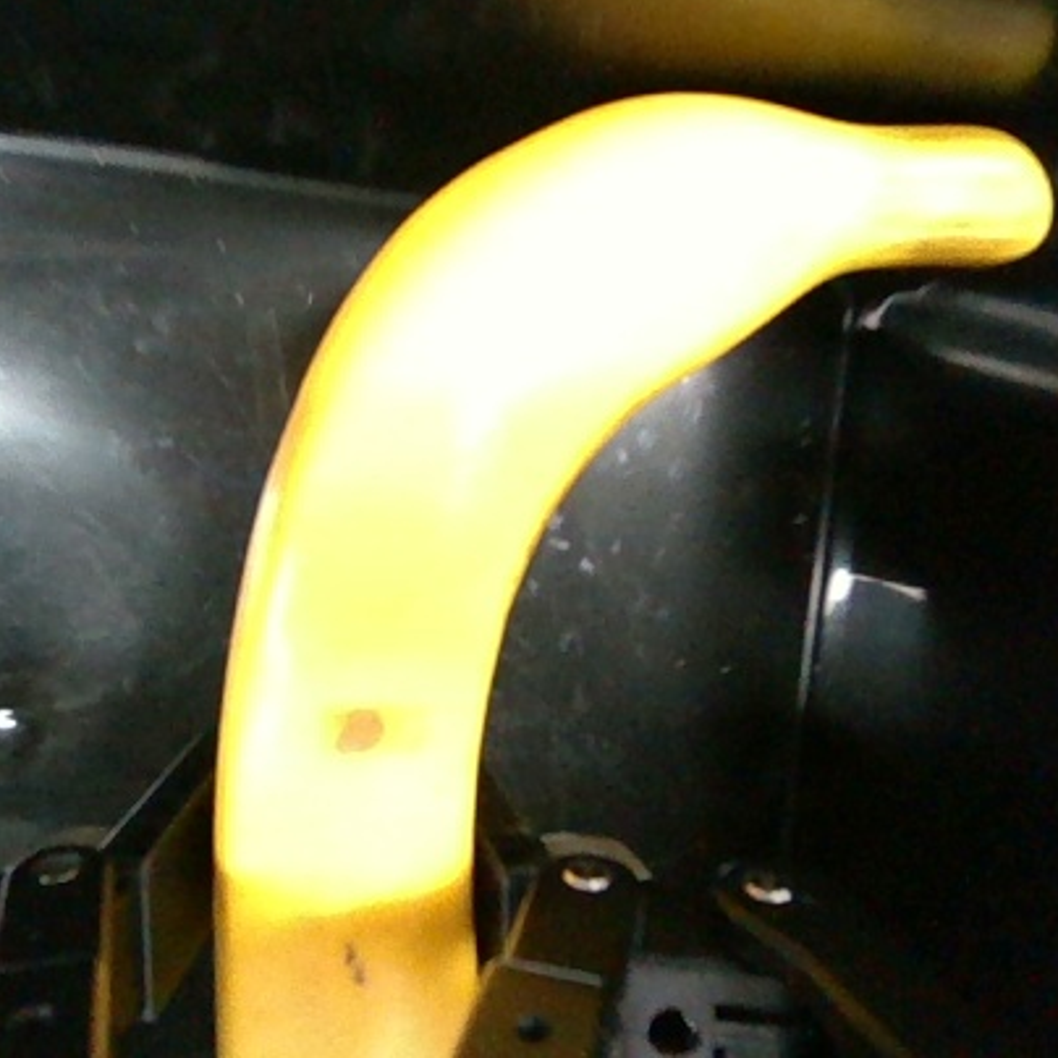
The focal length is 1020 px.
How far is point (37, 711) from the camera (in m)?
0.184
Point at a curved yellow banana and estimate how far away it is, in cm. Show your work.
Location: (611, 252)
Endpoints: (217, 922), (805, 116)
Span in pixels = √((805 − 217)² + (922 − 116)²) = 998 px
True span ≈ 11.9 cm
Depth = focal length × true span ÷ span in pixels = 1020 × 11.9 ÷ 998 = 12.2 cm
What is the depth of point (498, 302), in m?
0.113
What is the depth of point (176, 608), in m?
0.187
